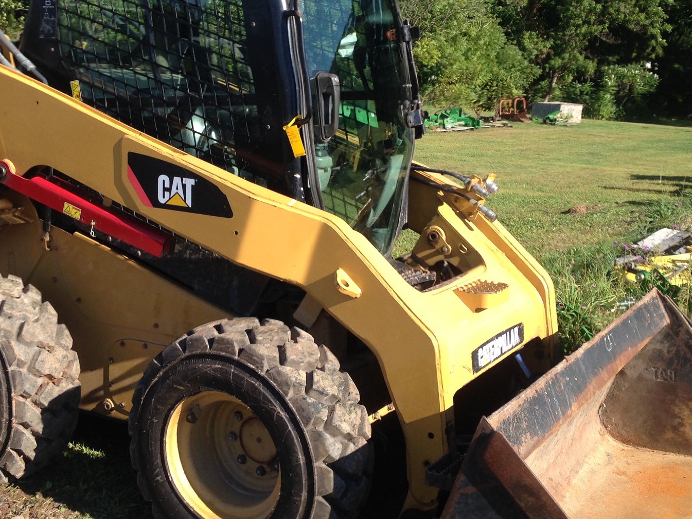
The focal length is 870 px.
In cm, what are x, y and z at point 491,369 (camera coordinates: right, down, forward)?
(64, 48, 388)

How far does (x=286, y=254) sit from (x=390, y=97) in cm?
112

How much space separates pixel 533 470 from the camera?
3.02m

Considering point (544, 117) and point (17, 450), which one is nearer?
point (17, 450)

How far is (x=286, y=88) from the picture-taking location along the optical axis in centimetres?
327

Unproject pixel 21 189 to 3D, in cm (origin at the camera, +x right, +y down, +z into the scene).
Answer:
(-142, -31, 374)

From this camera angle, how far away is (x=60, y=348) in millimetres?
3637

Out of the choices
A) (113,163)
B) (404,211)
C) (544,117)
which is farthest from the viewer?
(544,117)

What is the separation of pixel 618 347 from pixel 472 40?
2789cm

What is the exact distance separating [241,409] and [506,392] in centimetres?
133

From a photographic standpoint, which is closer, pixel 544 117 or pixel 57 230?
pixel 57 230

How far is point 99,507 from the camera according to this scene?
361cm

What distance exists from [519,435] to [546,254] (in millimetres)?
5019

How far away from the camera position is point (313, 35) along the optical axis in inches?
133

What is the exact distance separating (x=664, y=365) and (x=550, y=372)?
102 cm

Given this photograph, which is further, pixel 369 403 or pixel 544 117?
pixel 544 117

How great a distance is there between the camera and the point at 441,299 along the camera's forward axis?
3348 mm

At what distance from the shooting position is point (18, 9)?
18.5 metres

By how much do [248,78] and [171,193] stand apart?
21.2 inches

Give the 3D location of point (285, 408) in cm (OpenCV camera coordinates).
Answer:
(-21, 50, 293)

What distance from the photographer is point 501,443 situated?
2.61 metres

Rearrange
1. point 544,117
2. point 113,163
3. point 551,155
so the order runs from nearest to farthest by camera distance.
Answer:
point 113,163 → point 551,155 → point 544,117

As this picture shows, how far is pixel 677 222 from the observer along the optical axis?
8.37 metres
